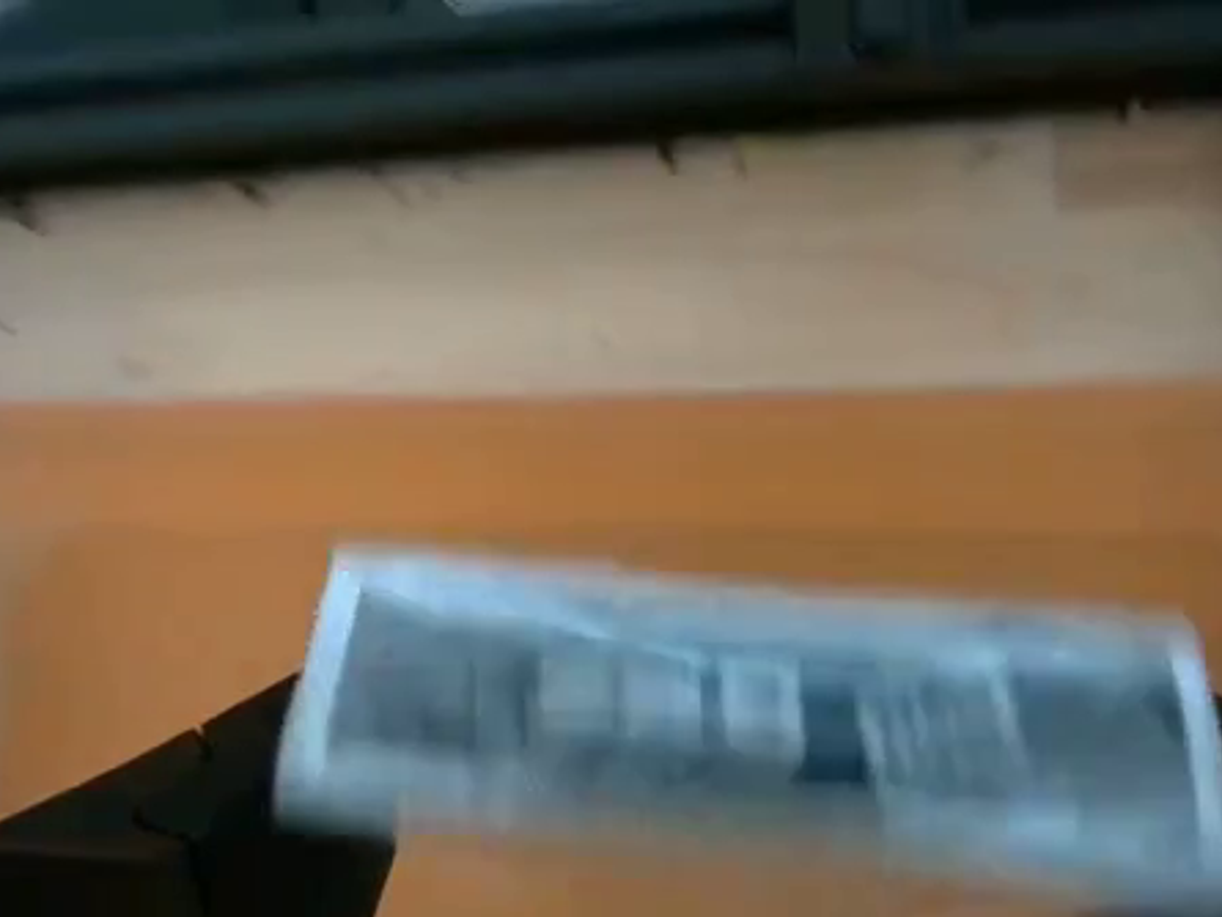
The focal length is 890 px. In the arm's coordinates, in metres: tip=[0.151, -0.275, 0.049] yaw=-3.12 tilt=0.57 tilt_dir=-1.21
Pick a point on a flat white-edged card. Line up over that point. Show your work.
Flat white-edged card: pixel (759, 720)
Where the gripper would land: (702, 652)
Error right in the picture ≈ 0.009 m
Error up in the picture ≈ -0.006 m
Picture right, in the arm's axes = (cos(yaw), sin(yaw)) = (cos(-3.12), sin(-3.12)) = (-1.000, -0.022)
Picture up, in the arm's axes = (-sin(yaw), cos(yaw)) = (0.022, -1.000)
Move = error right × picture right + error up × picture up = 0.009 × (-1.000, -0.022) + (-0.006) × (0.022, -1.000) = (-0.009, 0.006) m
Target = tip + move = (0.151, -0.275) + (-0.009, 0.006) = (0.142, -0.269) m
Length of the move = √((-0.009)² + 0.006²) = 0.011 m
Lined up before moving (within 0.02 m)? 0.011 < 0.02, so yes
